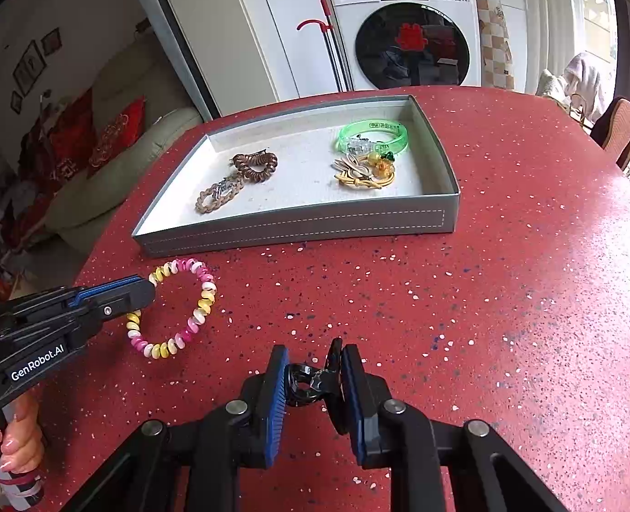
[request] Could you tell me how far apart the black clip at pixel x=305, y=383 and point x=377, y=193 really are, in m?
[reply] 0.174 m
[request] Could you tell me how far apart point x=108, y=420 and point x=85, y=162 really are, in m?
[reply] 1.874 m
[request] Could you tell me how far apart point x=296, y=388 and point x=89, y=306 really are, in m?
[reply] 0.122 m
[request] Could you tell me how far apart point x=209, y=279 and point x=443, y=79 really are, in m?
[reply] 1.453 m
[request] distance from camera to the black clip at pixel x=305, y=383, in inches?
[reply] 4.2 in
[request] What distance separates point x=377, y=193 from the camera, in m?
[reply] 0.233 m
